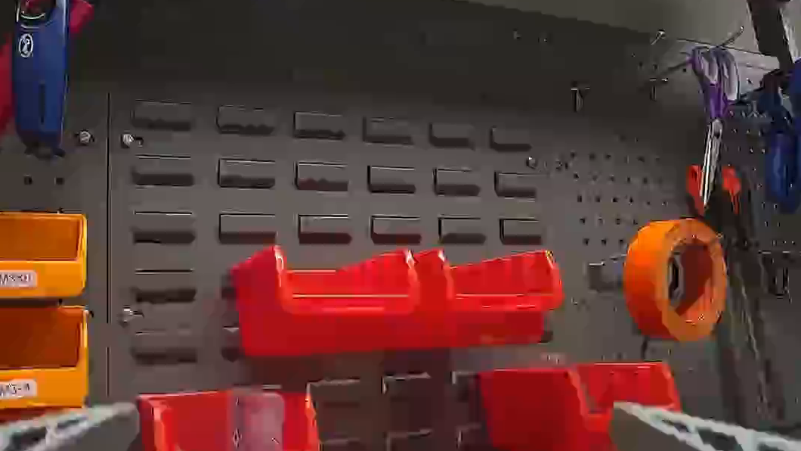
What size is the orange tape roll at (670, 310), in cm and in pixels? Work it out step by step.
Real size ≈ 11.3 cm
Opposite edges: (674, 220), (674, 340)
Size in pixels = 340 - 220 = 120 px
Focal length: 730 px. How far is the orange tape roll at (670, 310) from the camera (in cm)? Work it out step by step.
Depth = focal length × real size / size in pixels = 730 × 11.3 / 120 = 68.7 cm
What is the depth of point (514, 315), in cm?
55.8
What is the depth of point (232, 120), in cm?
67.2
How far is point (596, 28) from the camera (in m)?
0.884
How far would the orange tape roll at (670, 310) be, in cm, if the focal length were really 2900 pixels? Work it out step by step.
Depth = focal length × real size / size in pixels = 2900 × 11.3 / 120 = 273.1 cm
